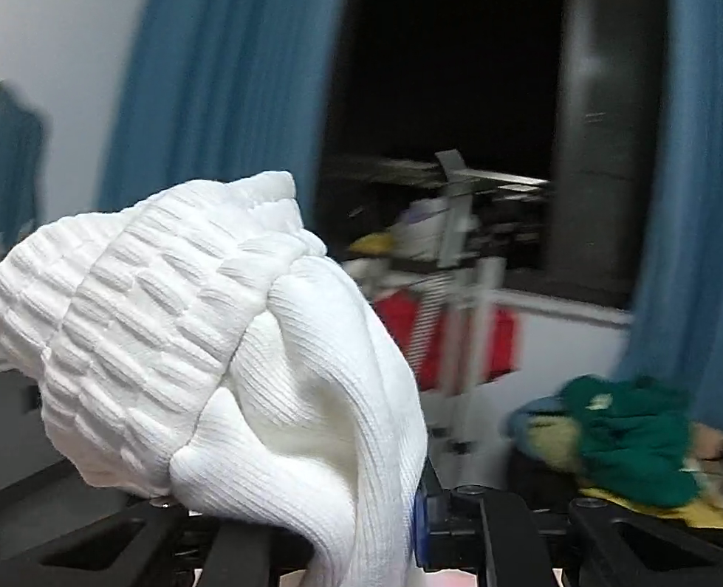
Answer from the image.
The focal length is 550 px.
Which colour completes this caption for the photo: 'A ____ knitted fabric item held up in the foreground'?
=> White
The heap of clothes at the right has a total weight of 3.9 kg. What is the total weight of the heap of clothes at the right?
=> The heap of clothes weighs 3.9 kg in total.
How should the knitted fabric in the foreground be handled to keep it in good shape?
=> Hold it gently and avoid tugging, so the knit doesn't snag or stretch.
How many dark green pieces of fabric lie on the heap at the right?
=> Just one
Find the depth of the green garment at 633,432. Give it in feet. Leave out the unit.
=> 4.0
